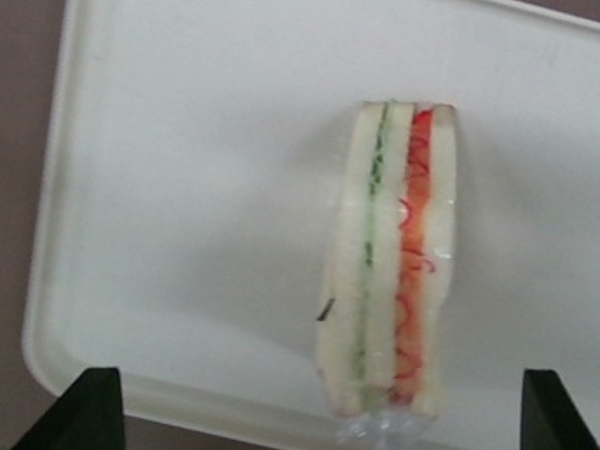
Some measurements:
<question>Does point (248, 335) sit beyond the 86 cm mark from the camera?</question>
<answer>no</answer>
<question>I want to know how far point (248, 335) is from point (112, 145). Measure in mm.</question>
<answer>about 125 mm</answer>
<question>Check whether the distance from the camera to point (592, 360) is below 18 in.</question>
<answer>yes</answer>
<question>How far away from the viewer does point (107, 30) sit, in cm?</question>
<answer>about 33.6 cm</answer>
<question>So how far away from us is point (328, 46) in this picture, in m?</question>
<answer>about 0.325 m</answer>
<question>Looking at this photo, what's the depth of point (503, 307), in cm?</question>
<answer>about 35.8 cm</answer>
